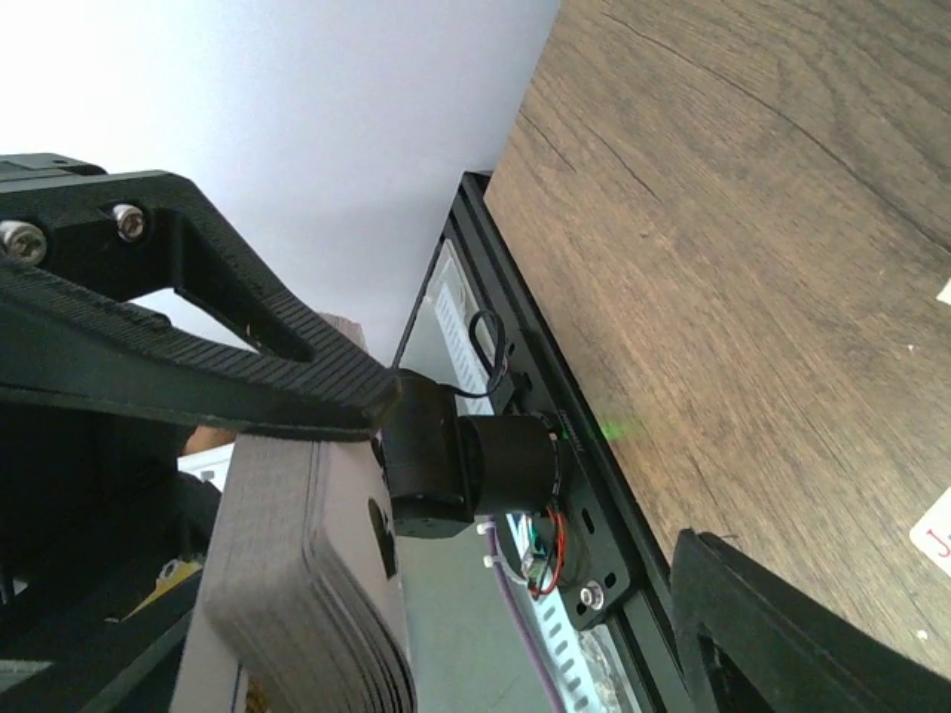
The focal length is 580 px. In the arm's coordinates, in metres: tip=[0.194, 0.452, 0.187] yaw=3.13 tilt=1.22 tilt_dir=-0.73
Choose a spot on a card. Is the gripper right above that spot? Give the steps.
Card: at (932, 531)
Spot straight below the gripper: (482, 565)
Offset right in the image ≈ -0.021 m (measured in the arm's xy plane; from this camera angle, the point appears right of the landing spot)
Offset up in the image ≈ 0.000 m
Image right, in the arm's axes = (cos(yaw), sin(yaw)) = (cos(3.13), sin(3.13)) = (-1.000, 0.012)
Image up, in the arm's axes = (-sin(yaw), cos(yaw)) = (-0.012, -1.000)
Move = offset right × image right + offset up × image up = -0.021 × (-1.000, 0.012) + 0.000 × (-0.012, -1.000) = (0.021, 0.000) m
New position = tip + move = (0.194, 0.452) + (0.021, 0.000) = (0.215, 0.452) m
Distance to move = √(0.021² + 0.000²) = 0.021 m
Lined up (within 0.02 m)? 0.021 ≥ 0.02, so no
